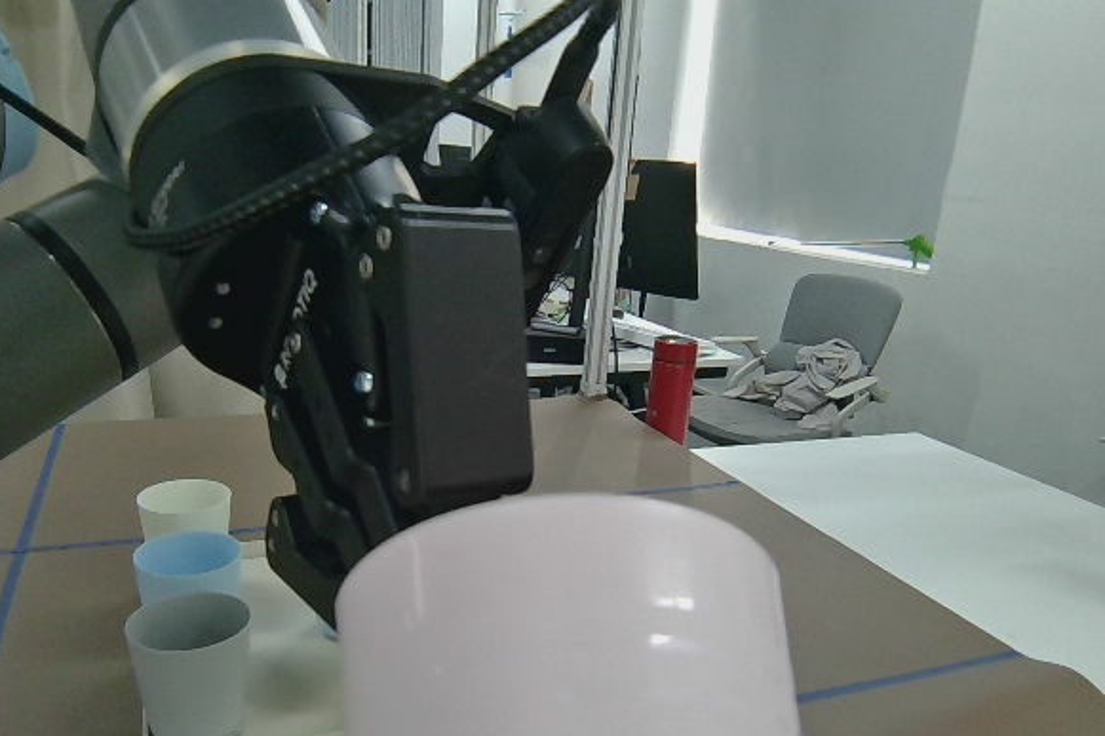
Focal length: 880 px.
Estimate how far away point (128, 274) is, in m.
0.333
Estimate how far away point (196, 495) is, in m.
0.769
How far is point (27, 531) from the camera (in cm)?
86.7
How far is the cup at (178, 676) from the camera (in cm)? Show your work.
Real size ≈ 6.6 cm
Edges: (137, 685), (245, 662)
Size in the image = √((245 - 137)² + (685 - 662)²) = 110 px
Distance = focal length · real size / size in the image = 880 · 6.6 / 110 = 52.8 cm
